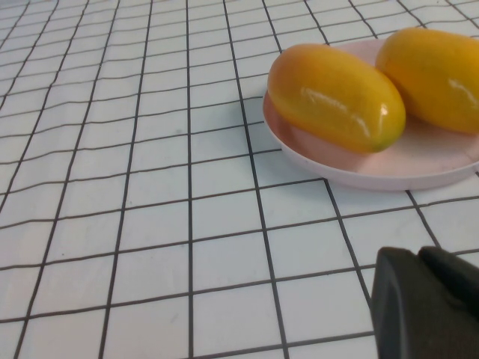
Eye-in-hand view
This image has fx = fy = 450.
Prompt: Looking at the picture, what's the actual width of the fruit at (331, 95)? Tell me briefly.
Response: Roughly 59 mm.

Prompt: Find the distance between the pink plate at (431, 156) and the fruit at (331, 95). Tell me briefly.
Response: approx 81 mm

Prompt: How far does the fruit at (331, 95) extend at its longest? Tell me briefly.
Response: Approximately 103 mm.

